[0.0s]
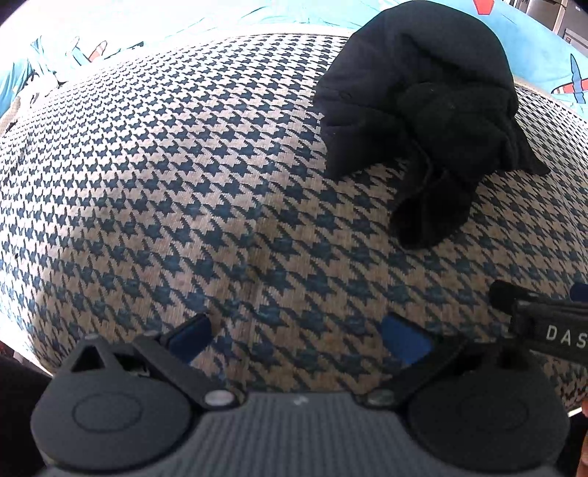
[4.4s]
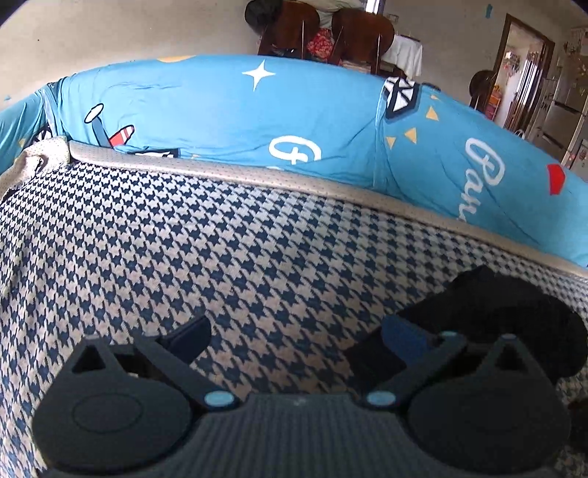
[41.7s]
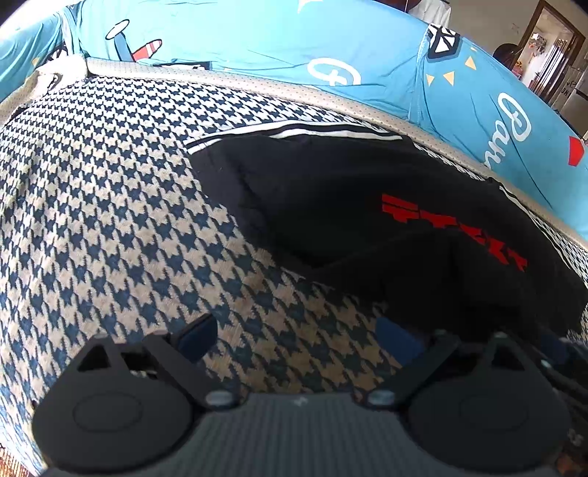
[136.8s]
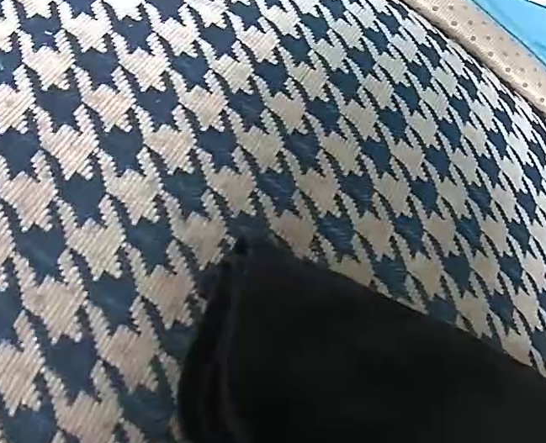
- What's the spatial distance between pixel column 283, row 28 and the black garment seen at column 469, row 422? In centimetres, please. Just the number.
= 15.6
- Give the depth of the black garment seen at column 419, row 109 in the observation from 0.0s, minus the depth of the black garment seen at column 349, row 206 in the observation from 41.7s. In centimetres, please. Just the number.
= -9.0
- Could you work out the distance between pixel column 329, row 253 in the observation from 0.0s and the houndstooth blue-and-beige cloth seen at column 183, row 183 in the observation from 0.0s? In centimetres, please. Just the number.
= 11.7
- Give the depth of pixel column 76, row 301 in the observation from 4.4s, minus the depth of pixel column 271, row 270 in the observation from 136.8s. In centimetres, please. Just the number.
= 3.4
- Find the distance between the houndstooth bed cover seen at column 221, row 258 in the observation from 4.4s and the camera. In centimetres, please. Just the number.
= 27.4
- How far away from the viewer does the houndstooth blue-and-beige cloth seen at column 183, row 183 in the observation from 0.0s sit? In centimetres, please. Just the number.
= 18.1
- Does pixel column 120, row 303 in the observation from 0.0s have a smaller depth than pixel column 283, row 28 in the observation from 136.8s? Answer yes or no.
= yes
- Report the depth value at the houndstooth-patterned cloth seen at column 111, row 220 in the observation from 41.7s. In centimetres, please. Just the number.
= 19.5
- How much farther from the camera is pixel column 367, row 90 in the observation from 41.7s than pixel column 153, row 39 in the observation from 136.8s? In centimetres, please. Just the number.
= 13.6
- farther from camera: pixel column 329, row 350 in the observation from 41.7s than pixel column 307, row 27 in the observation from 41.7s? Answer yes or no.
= no
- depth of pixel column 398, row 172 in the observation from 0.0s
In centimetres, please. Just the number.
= 18.7
